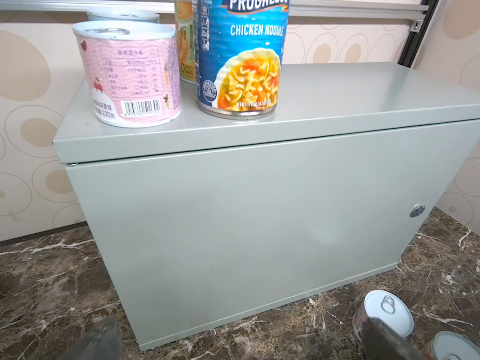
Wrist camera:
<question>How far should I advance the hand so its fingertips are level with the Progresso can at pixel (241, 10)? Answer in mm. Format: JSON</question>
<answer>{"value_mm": 153}</answer>
